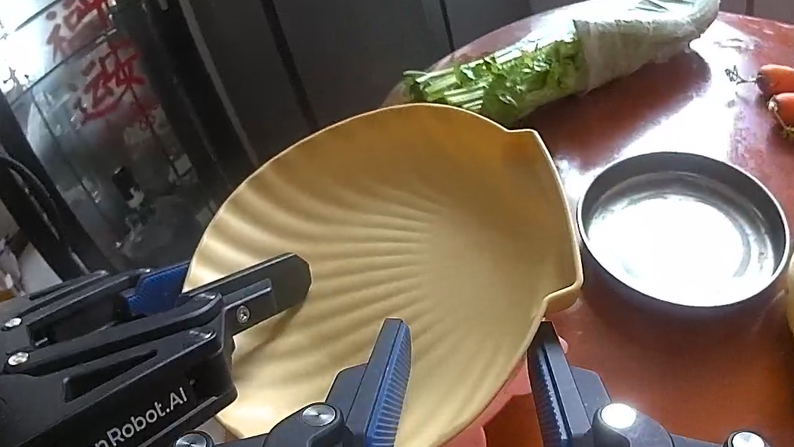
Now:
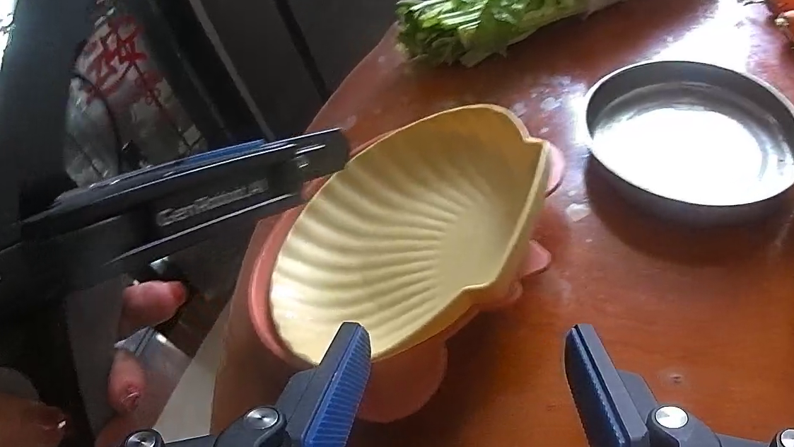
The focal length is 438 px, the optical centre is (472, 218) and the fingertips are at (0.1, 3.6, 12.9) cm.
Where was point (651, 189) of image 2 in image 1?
[639, 288]
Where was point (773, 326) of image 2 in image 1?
[745, 414]
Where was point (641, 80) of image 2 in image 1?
[635, 170]
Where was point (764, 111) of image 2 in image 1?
[749, 202]
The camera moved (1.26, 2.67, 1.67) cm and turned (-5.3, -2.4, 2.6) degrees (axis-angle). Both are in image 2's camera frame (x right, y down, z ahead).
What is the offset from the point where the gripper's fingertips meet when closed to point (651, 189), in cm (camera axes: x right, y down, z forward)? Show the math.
In image 1: (639, 288)
Lens distortion: too large to triangulate
Depth: about 19.1 cm
Right of the camera: about 8.3 cm
Down from the camera: about -1.4 cm
From the fingertips = (right, down, depth) - fingertips = (8.3, -1.4, 19.1) - (0.1, 3.6, 12.9) = (8.2, -5.0, 6.2) cm
Would closing now pinch that exact spot? no
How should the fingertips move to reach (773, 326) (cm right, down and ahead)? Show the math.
In image 1: (745, 414)
Lens distortion: too large to triangulate
Depth: about 15.5 cm
Right of the camera: about 13.3 cm
Down from the camera: about 4.7 cm
From the fingertips = (right, down, depth) - fingertips = (13.3, 4.7, 15.5) - (0.1, 3.6, 12.9) = (13.2, 1.1, 2.6) cm
Would closing now pinch that exact spot? no
